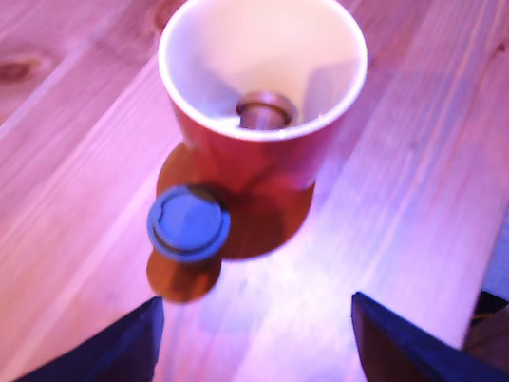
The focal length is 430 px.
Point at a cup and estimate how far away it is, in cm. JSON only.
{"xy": [245, 37], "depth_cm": 20.4}
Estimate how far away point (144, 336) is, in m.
0.110
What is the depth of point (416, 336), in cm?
9.7
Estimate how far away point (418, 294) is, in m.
0.212
